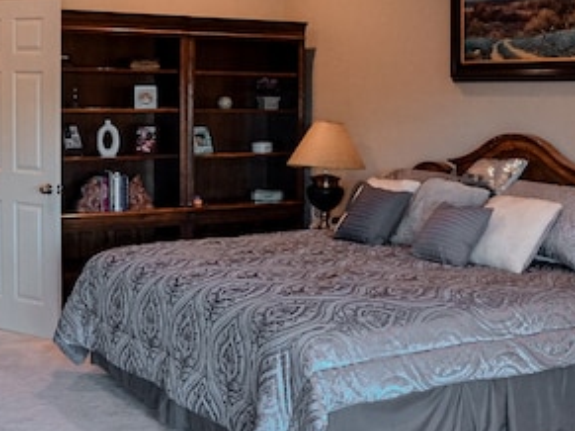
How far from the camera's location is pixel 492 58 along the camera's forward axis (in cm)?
550

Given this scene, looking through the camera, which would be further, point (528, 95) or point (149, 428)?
point (528, 95)

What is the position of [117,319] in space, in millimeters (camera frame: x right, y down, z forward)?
(-828, 504, 4781)

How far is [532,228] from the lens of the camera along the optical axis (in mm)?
4656

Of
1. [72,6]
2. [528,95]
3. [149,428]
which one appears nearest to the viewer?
[149,428]

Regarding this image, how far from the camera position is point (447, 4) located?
5856mm

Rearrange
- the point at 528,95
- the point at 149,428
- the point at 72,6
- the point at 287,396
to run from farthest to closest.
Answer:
the point at 72,6
the point at 528,95
the point at 149,428
the point at 287,396

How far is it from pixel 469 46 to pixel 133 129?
238cm

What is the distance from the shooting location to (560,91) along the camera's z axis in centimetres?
520

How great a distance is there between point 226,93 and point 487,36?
2208mm

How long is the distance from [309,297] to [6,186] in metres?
2.84

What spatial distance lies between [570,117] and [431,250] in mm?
1068

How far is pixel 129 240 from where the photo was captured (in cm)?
658

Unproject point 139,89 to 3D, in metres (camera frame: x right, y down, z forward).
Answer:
(-0.98, -0.83, 6.44)

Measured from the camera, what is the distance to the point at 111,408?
185 inches

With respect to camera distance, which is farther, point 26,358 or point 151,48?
point 151,48

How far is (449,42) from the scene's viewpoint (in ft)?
19.2

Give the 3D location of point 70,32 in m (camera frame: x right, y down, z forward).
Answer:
(-1.38, -1.16, 6.17)

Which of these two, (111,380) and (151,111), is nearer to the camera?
(111,380)

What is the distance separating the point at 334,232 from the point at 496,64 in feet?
4.33

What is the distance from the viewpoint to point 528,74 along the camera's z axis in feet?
17.4

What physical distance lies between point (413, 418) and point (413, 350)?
27 centimetres

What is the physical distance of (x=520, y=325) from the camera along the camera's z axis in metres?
4.04
